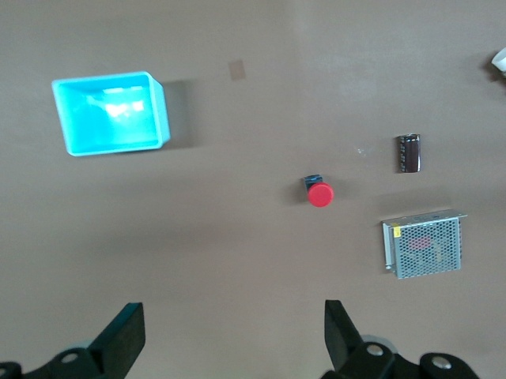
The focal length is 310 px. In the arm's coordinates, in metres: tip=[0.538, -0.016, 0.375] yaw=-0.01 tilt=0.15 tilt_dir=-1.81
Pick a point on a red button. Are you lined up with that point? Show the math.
Red button: pixel (320, 193)
Going straight down, the gripper lands at: (256, 177)
Error right in the picture: about 0.098 m
Error up in the picture: about -0.013 m
Picture right, in the arm's axes = (cos(yaw), sin(yaw)) = (cos(-0.01), sin(-0.01)) = (1.000, -0.010)
Picture up, in the arm's axes = (-sin(yaw), cos(yaw)) = (0.010, 1.000)
Move = error right * picture right + error up * picture up = 0.098 * (1.000, -0.010) + (-0.013) * (0.010, 1.000) = (0.098, -0.014) m
Target = tip + move = (0.538, -0.016) + (0.098, -0.014) = (0.636, -0.030) m
Distance to move = sqrt(0.098^2 + (-0.014)^2) = 0.099 m
Lined up (within 0.02 m)? 0.099 >= 0.02, so no
